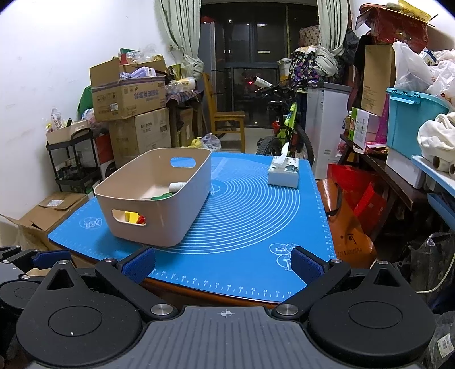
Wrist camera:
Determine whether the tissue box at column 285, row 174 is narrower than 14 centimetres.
yes
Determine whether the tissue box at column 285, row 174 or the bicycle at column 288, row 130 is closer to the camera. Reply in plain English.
The closer one is the tissue box.
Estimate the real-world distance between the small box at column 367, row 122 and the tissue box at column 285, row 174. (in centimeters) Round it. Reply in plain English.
That's roughly 74 centimetres.
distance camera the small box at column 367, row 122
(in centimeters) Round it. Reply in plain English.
The small box at column 367, row 122 sits about 91 centimetres away.
